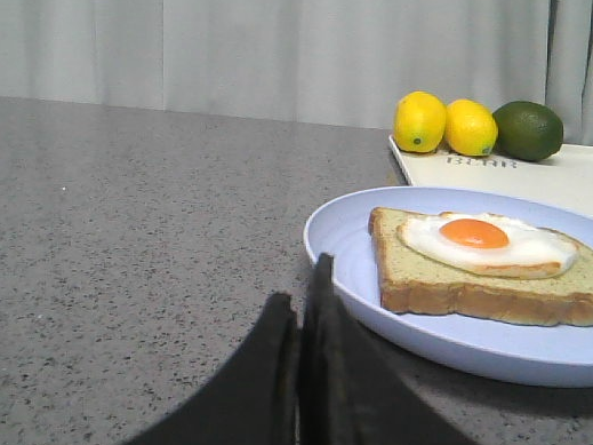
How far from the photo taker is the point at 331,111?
0.774 meters

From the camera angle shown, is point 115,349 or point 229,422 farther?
point 115,349

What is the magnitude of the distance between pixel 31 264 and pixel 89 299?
0.193 ft

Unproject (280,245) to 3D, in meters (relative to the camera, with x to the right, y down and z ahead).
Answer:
(-0.011, 0.016, 0.397)

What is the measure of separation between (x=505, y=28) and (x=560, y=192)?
0.283 meters

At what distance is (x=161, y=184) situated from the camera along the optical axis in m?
0.501

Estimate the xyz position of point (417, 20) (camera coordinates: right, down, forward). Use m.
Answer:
(0.157, -0.263, 0.721)

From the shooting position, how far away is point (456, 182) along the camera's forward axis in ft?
1.837

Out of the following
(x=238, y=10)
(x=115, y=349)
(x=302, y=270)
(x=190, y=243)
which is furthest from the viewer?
(x=238, y=10)

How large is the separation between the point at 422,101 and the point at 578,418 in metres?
0.447

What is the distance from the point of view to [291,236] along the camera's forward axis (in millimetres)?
413

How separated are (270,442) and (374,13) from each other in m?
0.725

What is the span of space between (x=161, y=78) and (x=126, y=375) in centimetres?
58.3

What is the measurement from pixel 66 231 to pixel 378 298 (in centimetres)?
22.2

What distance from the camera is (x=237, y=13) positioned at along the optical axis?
72.5 centimetres

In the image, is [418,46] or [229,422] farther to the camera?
[418,46]

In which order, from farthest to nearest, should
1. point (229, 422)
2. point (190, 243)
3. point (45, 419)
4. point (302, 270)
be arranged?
point (190, 243) > point (302, 270) > point (45, 419) > point (229, 422)

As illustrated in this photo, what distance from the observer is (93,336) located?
28.2 cm

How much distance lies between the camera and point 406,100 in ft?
2.126

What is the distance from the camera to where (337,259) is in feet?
1.184

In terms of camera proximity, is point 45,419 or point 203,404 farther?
point 45,419

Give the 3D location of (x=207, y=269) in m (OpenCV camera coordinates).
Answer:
(-0.056, 0.029, 0.355)

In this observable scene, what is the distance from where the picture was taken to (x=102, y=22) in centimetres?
73.7
